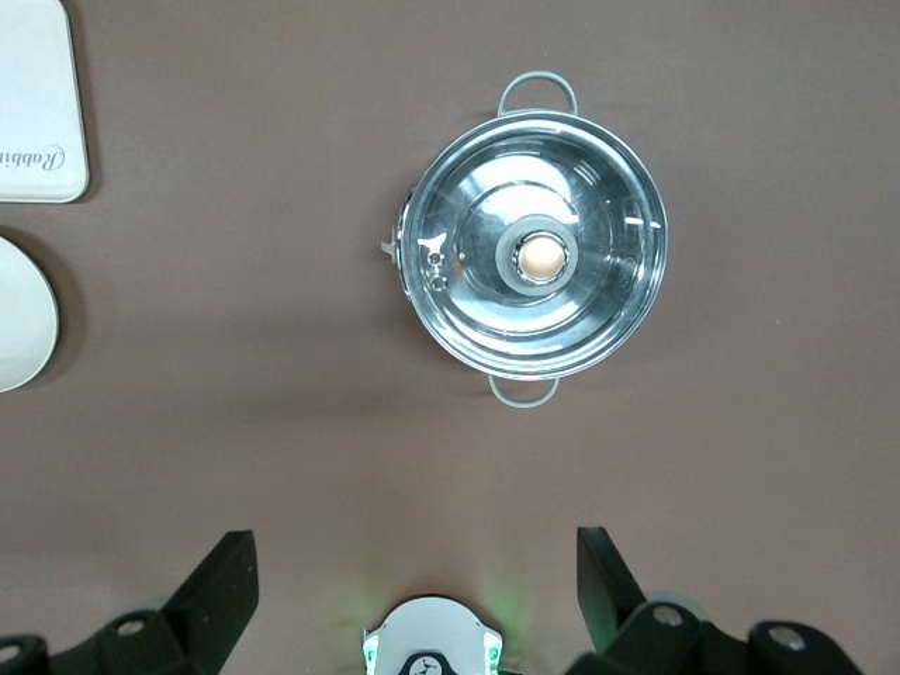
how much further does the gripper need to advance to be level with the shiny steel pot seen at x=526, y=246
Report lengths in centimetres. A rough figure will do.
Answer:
29 cm
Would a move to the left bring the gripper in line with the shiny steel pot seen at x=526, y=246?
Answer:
No
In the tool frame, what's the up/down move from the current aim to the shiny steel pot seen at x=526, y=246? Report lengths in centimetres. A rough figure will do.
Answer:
Up 10 cm
